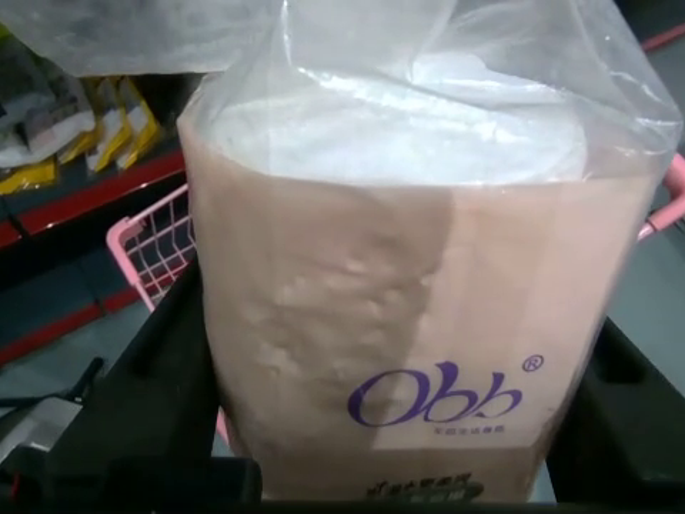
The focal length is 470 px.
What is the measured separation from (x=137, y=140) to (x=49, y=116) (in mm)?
141

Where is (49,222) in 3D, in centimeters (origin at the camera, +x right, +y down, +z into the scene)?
(-51.8, -6.1, 81.1)

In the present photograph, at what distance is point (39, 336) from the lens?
110.6 centimetres

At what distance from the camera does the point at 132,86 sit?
824 millimetres

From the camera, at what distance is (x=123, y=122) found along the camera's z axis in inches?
31.68

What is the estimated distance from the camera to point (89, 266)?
3.773 feet

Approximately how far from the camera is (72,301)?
1129mm

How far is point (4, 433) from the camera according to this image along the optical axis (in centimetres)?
86.5

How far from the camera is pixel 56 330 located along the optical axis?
1.120 metres

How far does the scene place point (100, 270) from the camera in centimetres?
115.6

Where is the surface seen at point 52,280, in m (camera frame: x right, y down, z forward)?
(-0.712, 0.058, 1.127)

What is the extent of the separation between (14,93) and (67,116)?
82mm

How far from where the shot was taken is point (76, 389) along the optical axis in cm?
106.1

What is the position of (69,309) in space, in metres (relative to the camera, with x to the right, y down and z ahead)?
(-0.668, 0.128, 1.125)

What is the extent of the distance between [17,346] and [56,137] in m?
0.595
